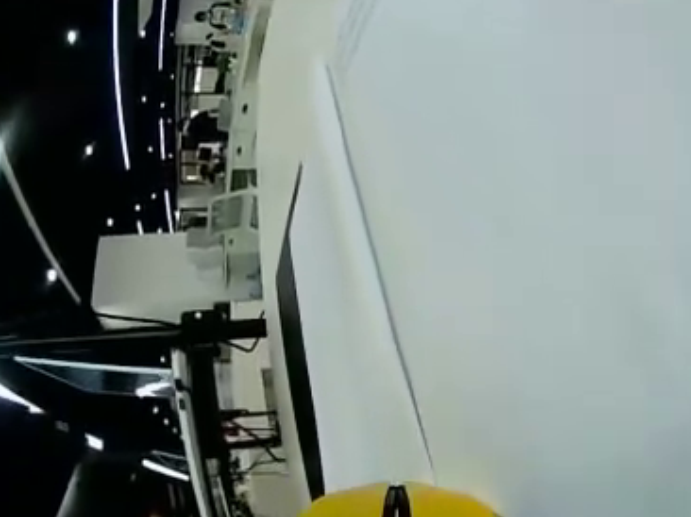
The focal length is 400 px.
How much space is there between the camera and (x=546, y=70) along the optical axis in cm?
6.4

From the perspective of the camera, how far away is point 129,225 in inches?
198.19

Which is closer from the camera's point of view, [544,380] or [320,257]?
[544,380]

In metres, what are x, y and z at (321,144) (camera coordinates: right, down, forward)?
(-0.015, -0.070, 0.237)

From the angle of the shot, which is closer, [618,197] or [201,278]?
[618,197]

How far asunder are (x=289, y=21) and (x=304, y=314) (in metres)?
0.415

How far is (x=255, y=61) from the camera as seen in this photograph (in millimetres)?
2416

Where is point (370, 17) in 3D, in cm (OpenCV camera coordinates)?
(0.8, -10.6, 15.2)

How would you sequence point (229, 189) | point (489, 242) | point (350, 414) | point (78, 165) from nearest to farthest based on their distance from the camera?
point (489, 242) → point (350, 414) → point (229, 189) → point (78, 165)

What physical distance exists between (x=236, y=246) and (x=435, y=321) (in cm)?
357.3

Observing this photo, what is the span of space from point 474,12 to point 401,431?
0.129 m

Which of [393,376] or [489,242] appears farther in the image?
[393,376]

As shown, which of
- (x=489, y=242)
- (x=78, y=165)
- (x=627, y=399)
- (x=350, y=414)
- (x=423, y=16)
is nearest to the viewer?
(x=627, y=399)

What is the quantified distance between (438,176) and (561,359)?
0.059 metres

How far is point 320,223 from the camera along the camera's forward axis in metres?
0.244

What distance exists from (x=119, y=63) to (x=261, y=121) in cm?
517.7

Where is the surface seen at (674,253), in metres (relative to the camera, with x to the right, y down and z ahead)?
(0.043, -0.002, 0.040)

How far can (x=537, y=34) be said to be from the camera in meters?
0.065

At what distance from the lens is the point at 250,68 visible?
240.6 centimetres

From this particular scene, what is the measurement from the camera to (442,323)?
99mm

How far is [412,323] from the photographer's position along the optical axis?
0.116 meters

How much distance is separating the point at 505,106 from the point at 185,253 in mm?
4605

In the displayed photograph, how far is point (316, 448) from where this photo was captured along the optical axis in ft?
0.930
